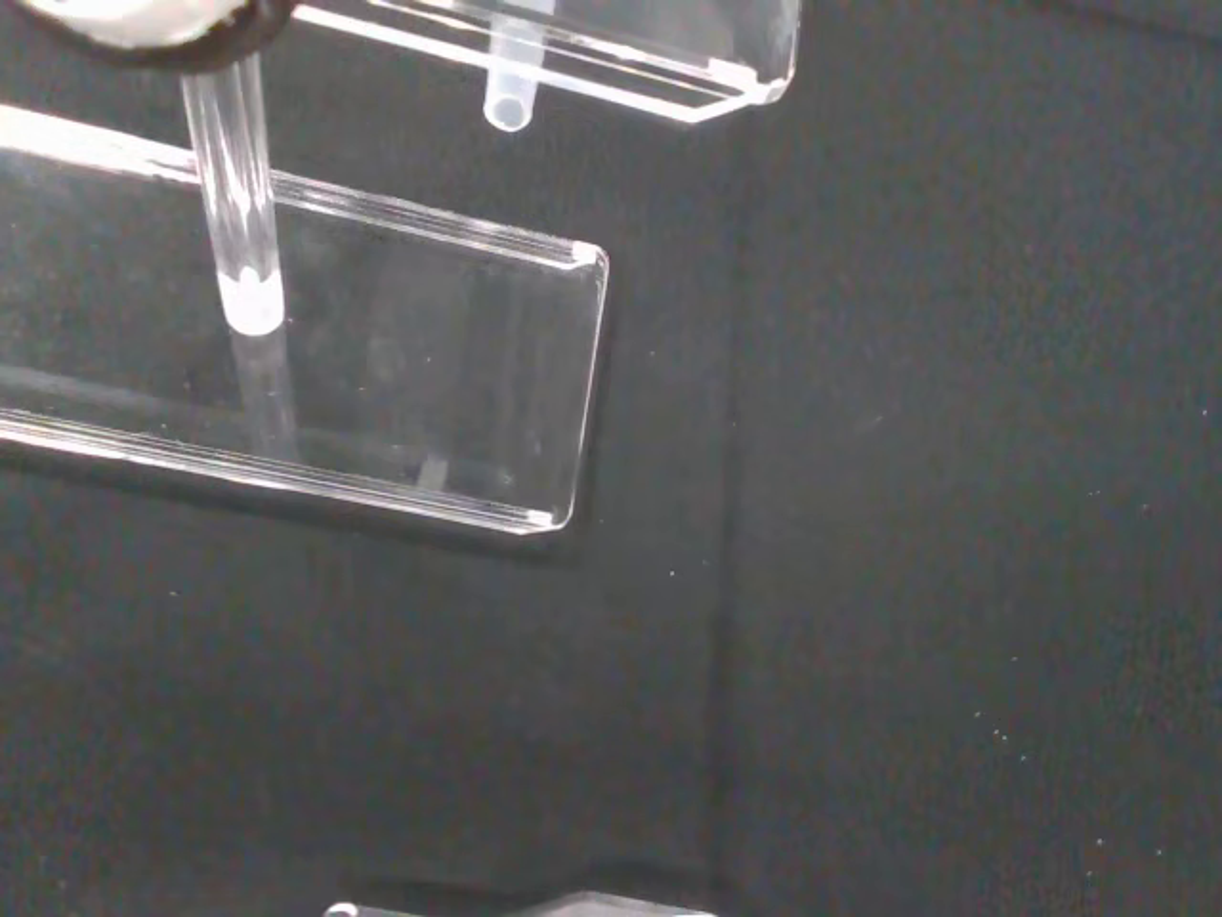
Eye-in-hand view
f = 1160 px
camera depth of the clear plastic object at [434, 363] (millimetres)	347
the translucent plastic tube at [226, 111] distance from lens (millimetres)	245
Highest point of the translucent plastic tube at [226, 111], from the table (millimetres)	113
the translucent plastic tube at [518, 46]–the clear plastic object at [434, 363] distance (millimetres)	184
